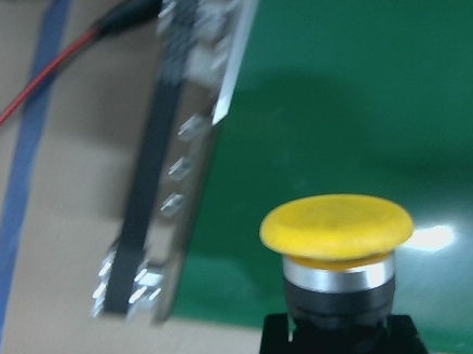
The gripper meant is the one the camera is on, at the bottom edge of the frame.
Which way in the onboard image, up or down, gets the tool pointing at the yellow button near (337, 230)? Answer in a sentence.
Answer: Seen from the hand camera, aiming at the yellow button near (337, 230) calls for a shift up.
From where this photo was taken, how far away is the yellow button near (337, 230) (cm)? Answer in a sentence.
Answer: As far as I can tell, the yellow button near (337, 230) is 12.8 cm from the camera.
